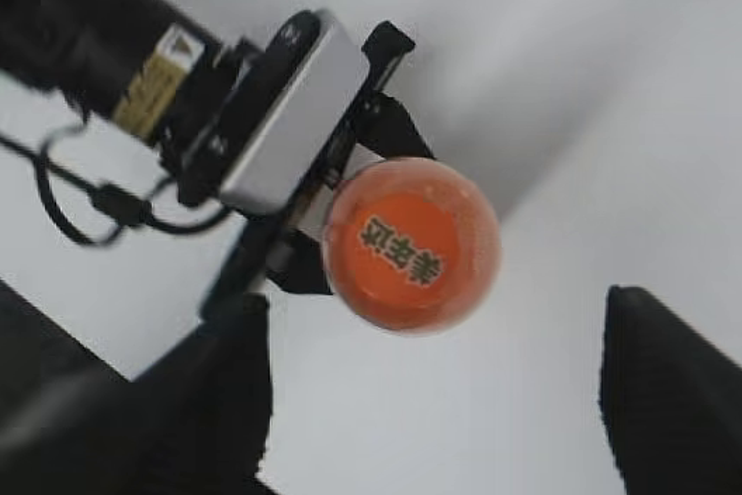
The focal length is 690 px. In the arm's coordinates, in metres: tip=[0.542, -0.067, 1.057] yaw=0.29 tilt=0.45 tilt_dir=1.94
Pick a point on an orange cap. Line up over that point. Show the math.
Orange cap: pixel (412, 246)
Where the gripper would land: (445, 303)
Offset right in the picture ≈ -0.008 m
Offset up in the picture ≈ 0.015 m
Picture right, in the arm's axes = (cos(yaw), sin(yaw)) = (cos(0.29), sin(0.29)) = (0.958, 0.286)
Picture up, in the arm's axes = (-sin(yaw), cos(yaw)) = (-0.286, 0.958)
Move = offset right × picture right + offset up × picture up = -0.008 × (0.958, 0.286) + 0.015 × (-0.286, 0.958) = (-0.012, 0.012) m
Target = tip + move = (0.542, -0.067) + (-0.012, 0.012) = (0.530, -0.055) m
Length of the move = √((-0.012)² + 0.012²) = 0.017 m
Already lined up (within 0.02 m)? 0.017 < 0.02, so yes
